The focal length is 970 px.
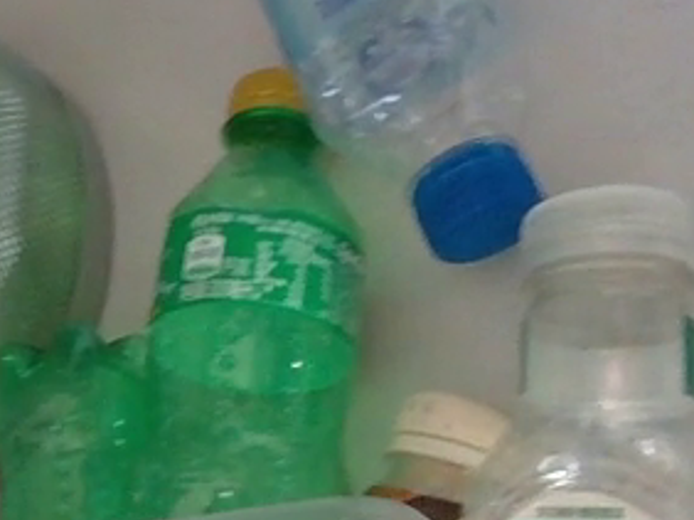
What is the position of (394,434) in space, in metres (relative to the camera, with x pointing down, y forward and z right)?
(0.046, 0.258, 0.012)

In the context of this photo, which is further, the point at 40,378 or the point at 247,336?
the point at 40,378

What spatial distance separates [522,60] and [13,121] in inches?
6.58

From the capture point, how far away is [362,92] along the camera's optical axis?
276mm

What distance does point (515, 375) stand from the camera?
0.28m

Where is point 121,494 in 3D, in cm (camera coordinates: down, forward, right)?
(6.7, 26.9, -6.5)

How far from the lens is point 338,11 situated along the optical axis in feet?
0.91

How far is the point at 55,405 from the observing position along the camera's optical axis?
0.925ft

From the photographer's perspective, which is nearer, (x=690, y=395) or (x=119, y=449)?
(x=690, y=395)

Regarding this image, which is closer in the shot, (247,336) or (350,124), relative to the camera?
(247,336)

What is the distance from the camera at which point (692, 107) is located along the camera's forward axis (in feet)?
0.93

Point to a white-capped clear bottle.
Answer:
(606, 484)

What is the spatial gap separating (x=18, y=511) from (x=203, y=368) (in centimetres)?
7.8

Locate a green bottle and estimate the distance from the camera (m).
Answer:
(257, 324), 0.253 m

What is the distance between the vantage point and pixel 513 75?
12.02 inches

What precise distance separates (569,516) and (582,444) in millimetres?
16

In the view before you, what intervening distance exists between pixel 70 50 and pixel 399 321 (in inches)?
7.93

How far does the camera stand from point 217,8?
374 millimetres

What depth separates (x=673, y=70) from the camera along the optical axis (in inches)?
11.33
